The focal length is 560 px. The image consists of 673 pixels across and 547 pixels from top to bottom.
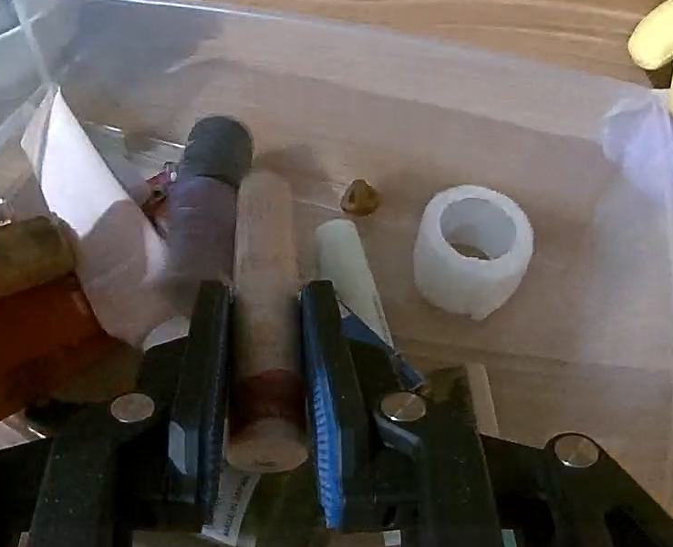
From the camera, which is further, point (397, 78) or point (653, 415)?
point (397, 78)

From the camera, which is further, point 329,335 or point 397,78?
point 397,78

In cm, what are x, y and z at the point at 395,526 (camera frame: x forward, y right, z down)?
(7.5, 0.9, 3.6)

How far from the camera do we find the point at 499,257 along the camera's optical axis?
18.6 centimetres

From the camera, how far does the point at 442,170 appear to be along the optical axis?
0.658 feet

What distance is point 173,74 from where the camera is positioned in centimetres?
20.0

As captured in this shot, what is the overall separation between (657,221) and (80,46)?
22.1 cm

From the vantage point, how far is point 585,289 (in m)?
0.188

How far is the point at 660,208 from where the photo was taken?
13.4cm

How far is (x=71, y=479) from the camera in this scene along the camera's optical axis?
0.214 ft

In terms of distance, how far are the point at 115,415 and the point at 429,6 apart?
0.243 metres

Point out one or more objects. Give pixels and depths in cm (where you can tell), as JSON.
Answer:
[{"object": "white tape roll", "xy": [474, 245], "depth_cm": 19.0}, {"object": "clear plastic bin", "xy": [315, 31]}, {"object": "dark-capped bottle", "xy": [210, 186]}, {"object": "slim white tube", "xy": [264, 277], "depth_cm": 12.4}]

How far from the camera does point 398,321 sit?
19.2cm

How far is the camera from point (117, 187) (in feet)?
0.597

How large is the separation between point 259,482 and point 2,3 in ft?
0.687

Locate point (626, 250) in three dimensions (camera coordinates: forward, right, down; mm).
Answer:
(157, 89, -3)

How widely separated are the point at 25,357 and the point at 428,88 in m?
0.153

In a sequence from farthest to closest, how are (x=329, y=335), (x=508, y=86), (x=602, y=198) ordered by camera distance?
(x=602, y=198) → (x=508, y=86) → (x=329, y=335)
